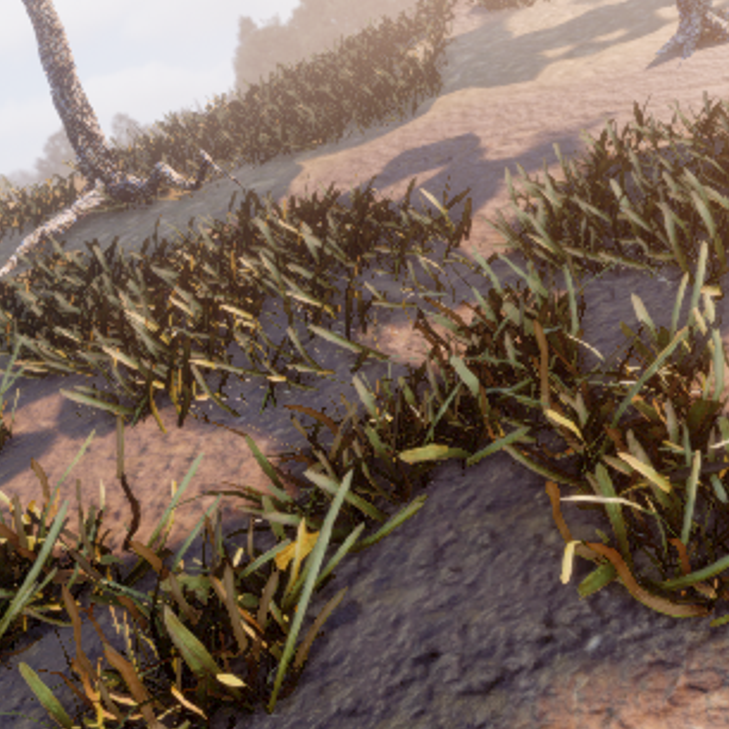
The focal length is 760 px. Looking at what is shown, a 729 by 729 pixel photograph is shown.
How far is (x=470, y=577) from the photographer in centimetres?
509

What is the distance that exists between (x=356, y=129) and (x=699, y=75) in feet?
27.4

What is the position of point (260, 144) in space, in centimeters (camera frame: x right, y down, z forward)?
(-264, -602, 2105)

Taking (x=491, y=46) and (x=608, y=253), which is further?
(x=491, y=46)

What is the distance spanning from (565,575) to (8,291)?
46.6 ft

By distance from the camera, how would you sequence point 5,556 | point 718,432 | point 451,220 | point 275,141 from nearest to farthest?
point 718,432
point 5,556
point 451,220
point 275,141

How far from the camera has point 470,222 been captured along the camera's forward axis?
10.5 m

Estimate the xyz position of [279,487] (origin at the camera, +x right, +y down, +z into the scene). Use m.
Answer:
(-0.60, 0.94, 6.39)

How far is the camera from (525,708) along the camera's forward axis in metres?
4.11

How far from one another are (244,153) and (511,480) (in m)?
17.2

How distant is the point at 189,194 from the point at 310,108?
3.94 meters

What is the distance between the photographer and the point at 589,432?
17.2ft

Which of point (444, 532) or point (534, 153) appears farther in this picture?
point (534, 153)

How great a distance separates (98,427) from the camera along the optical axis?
9.70 metres

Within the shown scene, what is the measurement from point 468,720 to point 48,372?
941 centimetres

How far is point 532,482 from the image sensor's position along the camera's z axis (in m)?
5.63

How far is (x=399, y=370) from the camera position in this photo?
8.07 metres

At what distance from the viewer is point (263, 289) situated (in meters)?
11.4

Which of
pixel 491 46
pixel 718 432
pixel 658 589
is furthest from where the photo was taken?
pixel 491 46

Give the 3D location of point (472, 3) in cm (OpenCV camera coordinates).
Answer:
(417, -1389, 2790)

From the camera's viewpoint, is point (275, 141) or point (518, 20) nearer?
point (275, 141)

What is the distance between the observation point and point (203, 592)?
5408 mm

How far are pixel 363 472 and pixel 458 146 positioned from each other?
10.8m
